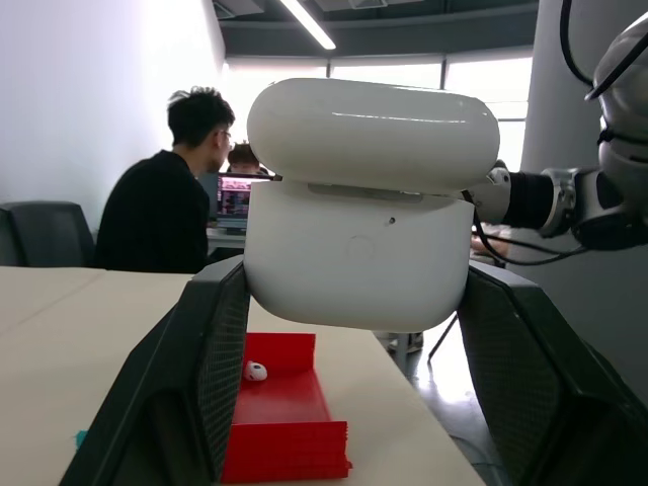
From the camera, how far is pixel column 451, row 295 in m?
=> 0.088
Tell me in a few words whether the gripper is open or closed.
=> partly open, around a white object
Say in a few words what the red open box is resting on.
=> the pale table
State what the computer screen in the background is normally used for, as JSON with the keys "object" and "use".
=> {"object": "computer screen", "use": "displaying images and text from a computer"}
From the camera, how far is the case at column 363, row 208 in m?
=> 0.086
